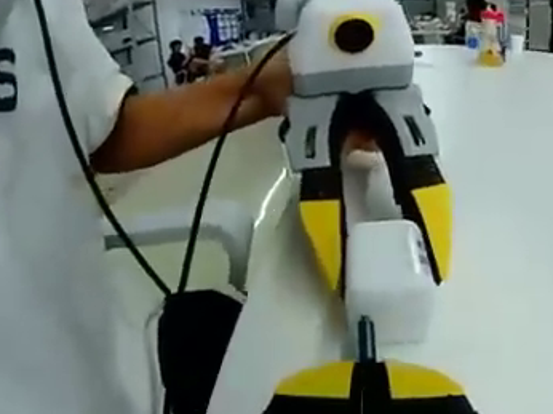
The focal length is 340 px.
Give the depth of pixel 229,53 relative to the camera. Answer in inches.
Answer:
~217.8 inches
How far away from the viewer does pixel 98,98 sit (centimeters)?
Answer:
~31.0 centimeters
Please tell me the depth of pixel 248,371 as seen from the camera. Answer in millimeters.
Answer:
~136 millimeters
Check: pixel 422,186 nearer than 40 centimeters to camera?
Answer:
Yes
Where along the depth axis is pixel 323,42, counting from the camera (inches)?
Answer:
~6.9 inches
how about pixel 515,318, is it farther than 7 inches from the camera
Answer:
No
